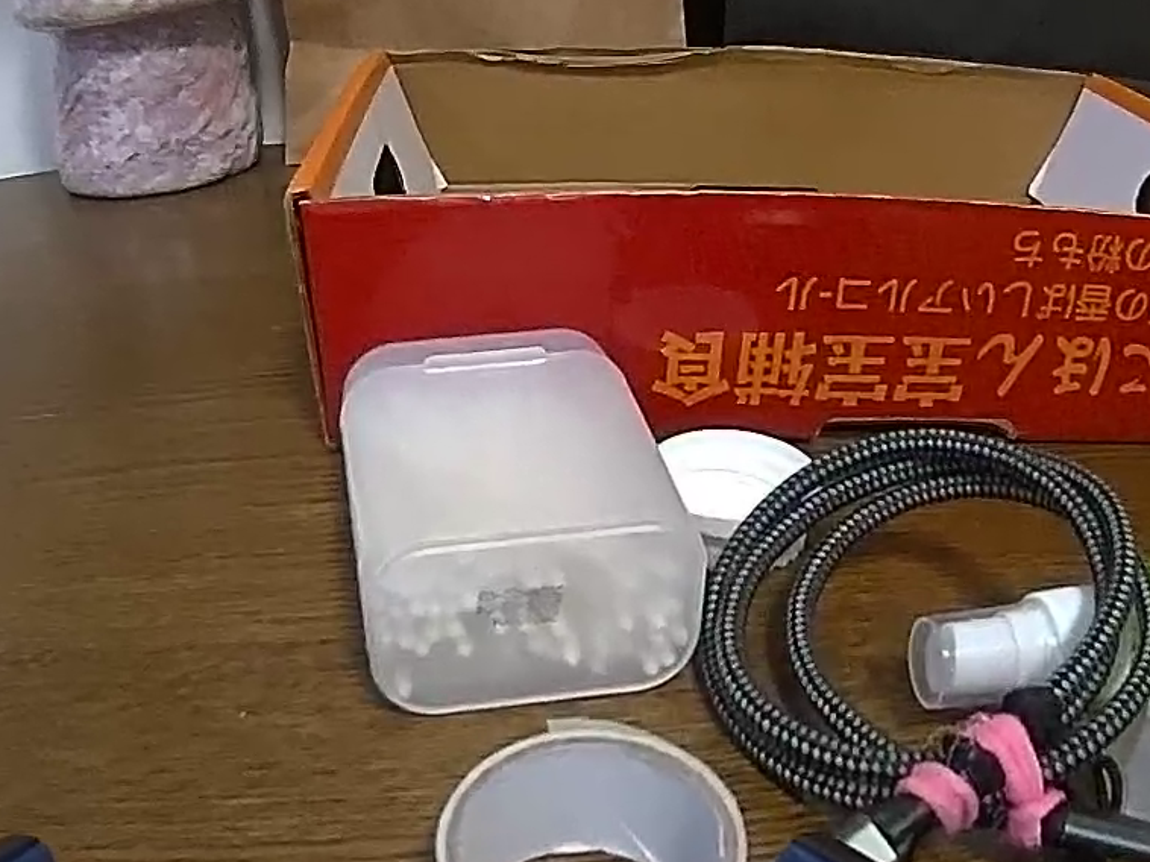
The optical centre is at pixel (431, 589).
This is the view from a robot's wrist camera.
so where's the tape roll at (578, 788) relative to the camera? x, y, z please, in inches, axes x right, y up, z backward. [1.0, -1.4, -7.1]
